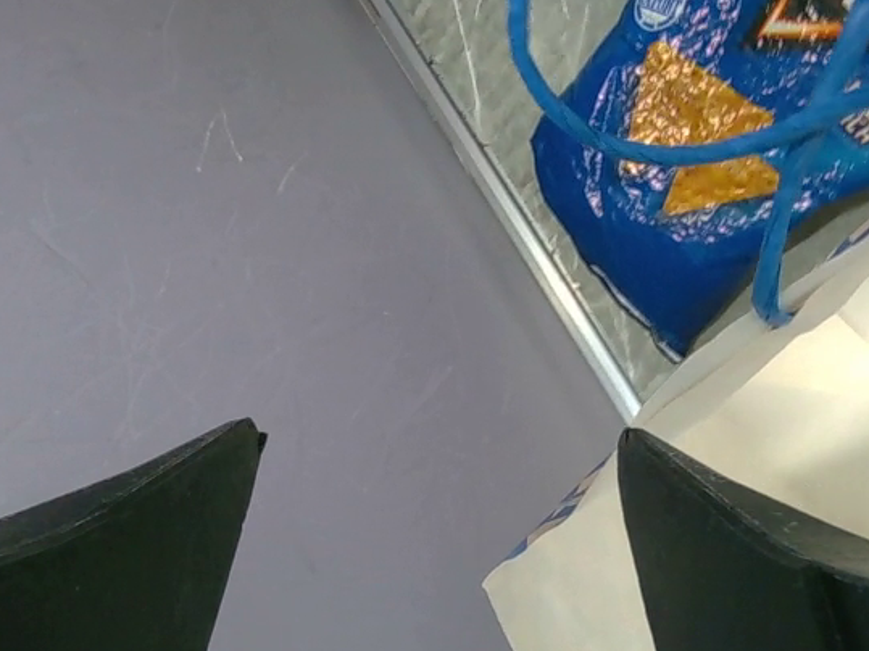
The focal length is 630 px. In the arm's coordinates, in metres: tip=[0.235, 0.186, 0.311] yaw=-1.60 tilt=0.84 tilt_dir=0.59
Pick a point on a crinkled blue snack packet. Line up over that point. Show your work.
Crinkled blue snack packet: pixel (708, 58)
Spot straight below the gripper: (706, 313)
Offset right in the picture ≈ -0.007 m
Offset up in the picture ≈ 0.136 m
Picture right, in the arm's axes = (cos(yaw), sin(yaw)) = (cos(-1.60), sin(-1.60)) = (-0.029, -1.000)
Picture up, in the arm's axes = (-sin(yaw), cos(yaw)) = (1.000, -0.029)
Move = offset right · picture right + offset up · picture up = -0.007 · (-0.029, -1.000) + 0.136 · (1.000, -0.029) = (0.136, 0.003) m
New position = tip + move = (0.235, 0.186) + (0.136, 0.003) = (0.371, 0.189) m
Distance to move = √(0.136² + 0.003²) = 0.136 m
Lined up before moving (within 0.02 m)? 0.136 ≥ 0.02, so no
